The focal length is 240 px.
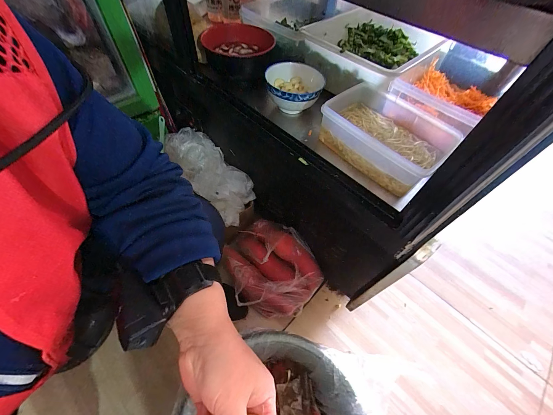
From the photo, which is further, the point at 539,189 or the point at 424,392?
the point at 539,189

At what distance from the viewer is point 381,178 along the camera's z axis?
42.9 cm

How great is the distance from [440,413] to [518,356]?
0.986 feet

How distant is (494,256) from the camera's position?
0.83 m

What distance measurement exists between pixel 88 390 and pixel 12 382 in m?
0.57

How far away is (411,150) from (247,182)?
1.332ft

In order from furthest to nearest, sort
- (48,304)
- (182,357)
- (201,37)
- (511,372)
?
1. (511,372)
2. (201,37)
3. (182,357)
4. (48,304)

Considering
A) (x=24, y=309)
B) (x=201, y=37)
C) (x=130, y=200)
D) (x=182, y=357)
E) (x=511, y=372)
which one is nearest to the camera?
(x=24, y=309)

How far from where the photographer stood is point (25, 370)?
18.4 centimetres

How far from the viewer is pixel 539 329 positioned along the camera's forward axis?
0.72m

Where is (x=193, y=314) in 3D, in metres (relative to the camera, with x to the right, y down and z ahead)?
(-0.078, 0.101, 0.227)

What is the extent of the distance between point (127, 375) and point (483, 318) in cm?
101.0

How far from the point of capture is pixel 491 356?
67.2 centimetres

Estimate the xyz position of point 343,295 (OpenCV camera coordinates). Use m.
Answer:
(0.203, 0.267, 0.728)

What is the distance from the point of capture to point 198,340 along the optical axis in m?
0.21

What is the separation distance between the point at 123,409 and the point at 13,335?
0.59 m

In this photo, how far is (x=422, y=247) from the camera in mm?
348

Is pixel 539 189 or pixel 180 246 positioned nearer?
pixel 180 246

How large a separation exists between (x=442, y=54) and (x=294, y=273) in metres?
0.65

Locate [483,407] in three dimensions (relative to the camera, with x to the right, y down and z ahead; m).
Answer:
(0.524, 0.508, 0.611)

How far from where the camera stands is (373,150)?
40.3 cm

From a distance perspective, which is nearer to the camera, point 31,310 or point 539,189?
point 31,310

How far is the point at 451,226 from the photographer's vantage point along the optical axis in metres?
0.83
